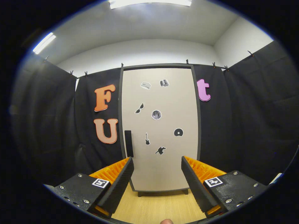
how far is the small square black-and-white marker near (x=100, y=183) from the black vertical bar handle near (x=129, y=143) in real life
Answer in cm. about 34.0 centimeters
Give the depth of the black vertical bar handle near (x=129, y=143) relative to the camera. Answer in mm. about 393 millimeters
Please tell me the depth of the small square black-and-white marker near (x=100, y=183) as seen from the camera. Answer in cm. about 6.3 centimeters
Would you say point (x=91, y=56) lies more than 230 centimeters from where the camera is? no
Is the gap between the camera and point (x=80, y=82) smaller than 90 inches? yes
